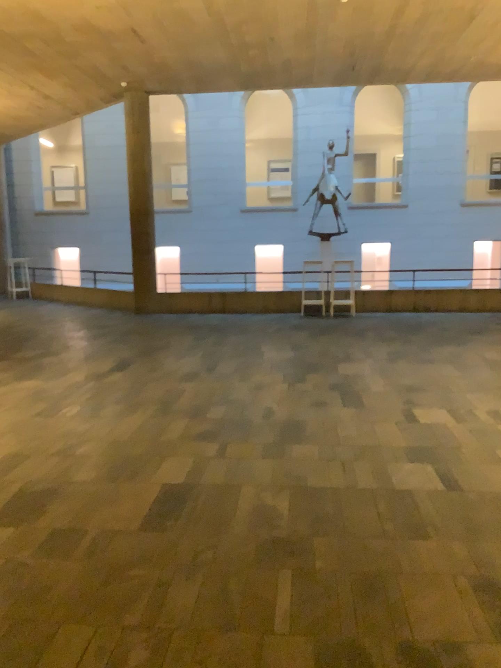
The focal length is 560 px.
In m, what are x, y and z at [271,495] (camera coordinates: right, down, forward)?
(0.13, 1.03, 3.42)

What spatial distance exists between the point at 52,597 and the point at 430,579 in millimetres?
1709

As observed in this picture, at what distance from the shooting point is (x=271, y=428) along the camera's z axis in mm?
4648

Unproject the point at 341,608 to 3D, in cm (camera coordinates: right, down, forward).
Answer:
(39, 120, 238)

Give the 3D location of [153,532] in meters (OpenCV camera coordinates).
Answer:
(-0.51, 1.11, 3.01)

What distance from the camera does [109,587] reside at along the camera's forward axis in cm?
254

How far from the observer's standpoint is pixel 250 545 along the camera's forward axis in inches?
113

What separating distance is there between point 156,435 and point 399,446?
1891 mm

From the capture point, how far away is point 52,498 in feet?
11.2

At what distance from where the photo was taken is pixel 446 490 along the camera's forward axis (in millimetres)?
3473

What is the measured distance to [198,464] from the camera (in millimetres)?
3902

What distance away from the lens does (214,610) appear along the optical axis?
2.37 m

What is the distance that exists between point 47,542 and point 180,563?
744 mm

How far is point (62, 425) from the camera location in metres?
4.75

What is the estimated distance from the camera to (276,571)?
8.69 feet

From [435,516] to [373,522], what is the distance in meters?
0.37
